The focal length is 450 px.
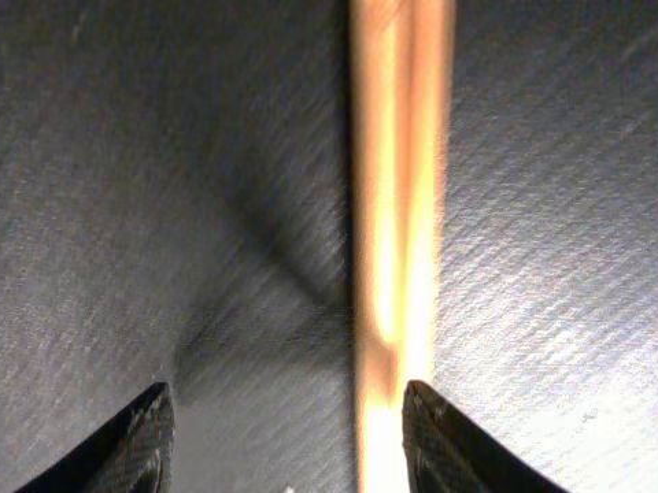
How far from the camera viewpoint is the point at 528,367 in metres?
0.12

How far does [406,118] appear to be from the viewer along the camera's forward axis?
3.35 inches

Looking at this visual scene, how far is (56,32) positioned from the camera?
71mm

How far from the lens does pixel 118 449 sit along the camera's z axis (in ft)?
0.21

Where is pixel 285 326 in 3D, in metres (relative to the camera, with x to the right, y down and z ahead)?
(-0.010, 0.018, 0.098)

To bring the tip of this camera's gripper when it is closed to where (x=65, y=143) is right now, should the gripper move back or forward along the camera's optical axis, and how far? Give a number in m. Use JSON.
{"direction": "back", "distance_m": 0.018}

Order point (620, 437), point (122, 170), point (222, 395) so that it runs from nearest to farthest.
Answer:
point (122, 170), point (222, 395), point (620, 437)

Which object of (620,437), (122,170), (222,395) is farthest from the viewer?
(620,437)

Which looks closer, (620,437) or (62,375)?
(62,375)

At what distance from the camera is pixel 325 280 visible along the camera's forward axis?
9.6 centimetres

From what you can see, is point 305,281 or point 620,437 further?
point 620,437

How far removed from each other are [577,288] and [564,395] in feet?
0.10

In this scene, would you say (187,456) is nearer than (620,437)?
Yes

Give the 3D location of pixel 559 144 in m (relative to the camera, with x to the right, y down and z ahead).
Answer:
(0.048, -0.021, 0.096)

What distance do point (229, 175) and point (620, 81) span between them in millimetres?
81

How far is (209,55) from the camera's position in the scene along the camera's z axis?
0.08 metres

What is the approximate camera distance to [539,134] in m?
0.09

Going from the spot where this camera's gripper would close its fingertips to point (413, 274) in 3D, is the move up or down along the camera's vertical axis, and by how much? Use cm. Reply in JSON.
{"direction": "up", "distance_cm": 2.8}

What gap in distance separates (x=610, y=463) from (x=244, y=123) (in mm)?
140

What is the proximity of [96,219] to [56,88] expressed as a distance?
2.4 cm

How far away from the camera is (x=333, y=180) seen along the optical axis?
3.50 inches

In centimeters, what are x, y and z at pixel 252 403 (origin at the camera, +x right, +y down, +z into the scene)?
(-1.8, 3.7, 10.4)

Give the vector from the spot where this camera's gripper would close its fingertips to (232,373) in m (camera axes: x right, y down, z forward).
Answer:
(-0.013, -0.005, 0.005)

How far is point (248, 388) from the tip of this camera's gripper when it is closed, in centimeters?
1.2

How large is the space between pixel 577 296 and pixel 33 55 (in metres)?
0.12

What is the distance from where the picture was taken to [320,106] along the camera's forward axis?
0.08m

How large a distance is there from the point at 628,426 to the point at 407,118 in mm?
110
